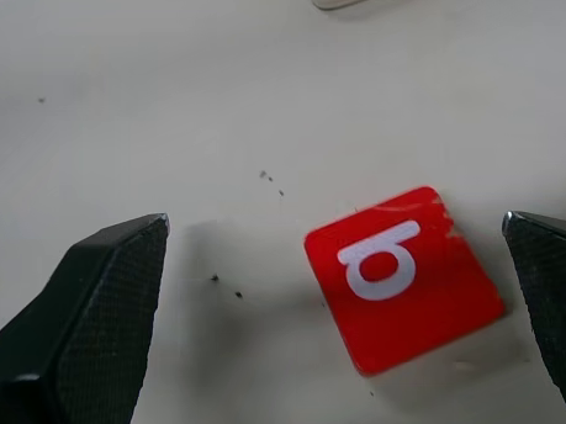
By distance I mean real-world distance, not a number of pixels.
### So how far is the spot at pixel column 131, row 122 from the spot at pixel column 139, row 126?
~0.3 cm

### 19 cm: is the spot at pixel column 139, row 126 farther than that from the camera? Return a boolean.
false

### Find the distance between the spot at pixel column 403, row 271 and the camera.
About 9.8 cm from the camera.

### how far away is the spot at pixel column 333, row 154 from the spot at pixel column 285, row 422
I'd say 6.1 cm.

### how far the spot at pixel column 107, row 138 from the spot at pixel column 561, row 234
It's about 11.0 cm.

### Looking at this photo, what's the depth of the spot at pixel column 285, row 422?
That's 9.7 cm.

### What's the camera depth reading for the spot at pixel column 561, row 234?
Depth: 8.2 cm.

